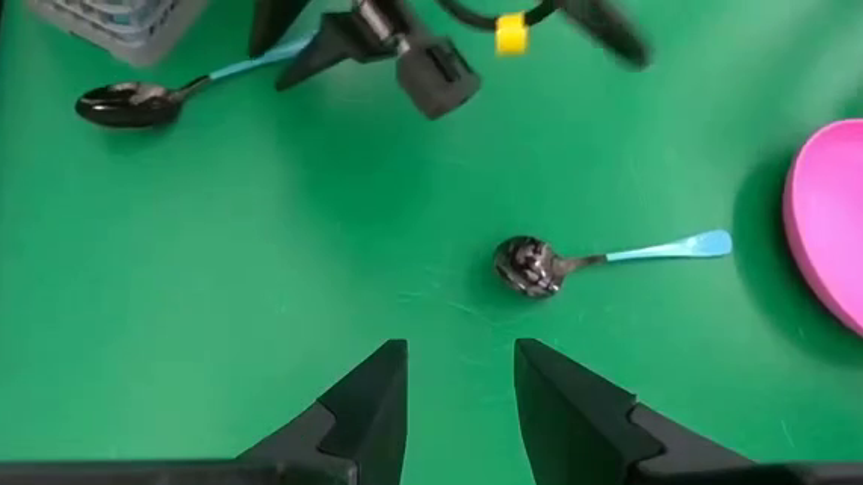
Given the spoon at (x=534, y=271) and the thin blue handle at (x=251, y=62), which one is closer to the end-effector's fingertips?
spoon
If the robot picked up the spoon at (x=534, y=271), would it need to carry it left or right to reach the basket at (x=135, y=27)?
left
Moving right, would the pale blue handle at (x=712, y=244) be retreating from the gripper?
Yes.
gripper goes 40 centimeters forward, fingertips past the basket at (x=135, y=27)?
Yes.
